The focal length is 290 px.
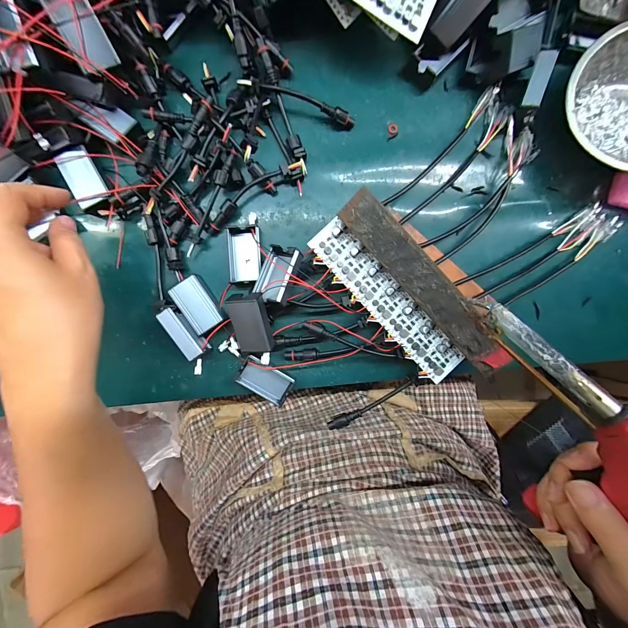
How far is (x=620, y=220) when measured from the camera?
27.1cm

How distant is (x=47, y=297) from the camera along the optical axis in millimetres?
174

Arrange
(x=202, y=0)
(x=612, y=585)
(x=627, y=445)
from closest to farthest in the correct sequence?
(x=627, y=445) → (x=612, y=585) → (x=202, y=0)

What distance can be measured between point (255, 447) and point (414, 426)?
17.7cm

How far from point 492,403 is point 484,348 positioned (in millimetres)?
389

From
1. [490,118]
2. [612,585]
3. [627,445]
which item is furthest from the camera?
[490,118]

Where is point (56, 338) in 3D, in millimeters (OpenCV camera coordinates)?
(-159, 15, 176)

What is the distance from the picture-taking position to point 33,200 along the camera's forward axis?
0.652 ft

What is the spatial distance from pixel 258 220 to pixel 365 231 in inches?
4.11

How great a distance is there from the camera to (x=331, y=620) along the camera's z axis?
16.3 centimetres

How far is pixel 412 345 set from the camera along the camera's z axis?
0.262m

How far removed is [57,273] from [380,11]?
30.6 cm

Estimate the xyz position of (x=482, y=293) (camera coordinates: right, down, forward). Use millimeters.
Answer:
(156, -19, 264)

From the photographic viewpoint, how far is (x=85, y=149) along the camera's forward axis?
25.1 cm

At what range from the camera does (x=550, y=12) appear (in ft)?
0.859

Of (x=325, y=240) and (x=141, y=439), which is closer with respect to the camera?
(x=325, y=240)

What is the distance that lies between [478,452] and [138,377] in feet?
1.382

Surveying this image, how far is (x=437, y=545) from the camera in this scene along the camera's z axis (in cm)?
21.2

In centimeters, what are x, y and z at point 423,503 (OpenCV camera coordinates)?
(9.0, 15.5, 23.4)

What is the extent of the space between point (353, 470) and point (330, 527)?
0.074 meters

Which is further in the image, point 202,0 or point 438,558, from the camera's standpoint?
point 202,0

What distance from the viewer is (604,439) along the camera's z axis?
16.2cm
